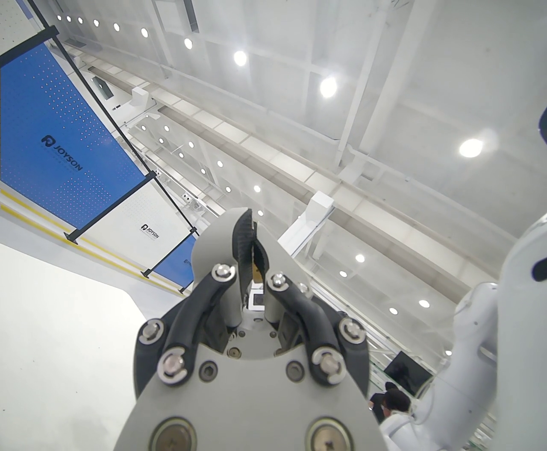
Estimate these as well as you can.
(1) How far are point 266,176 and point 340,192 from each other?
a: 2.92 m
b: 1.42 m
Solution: a
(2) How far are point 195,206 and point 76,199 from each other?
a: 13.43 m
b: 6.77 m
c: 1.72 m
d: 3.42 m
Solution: b
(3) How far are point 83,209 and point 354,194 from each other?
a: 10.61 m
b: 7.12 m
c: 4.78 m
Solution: b
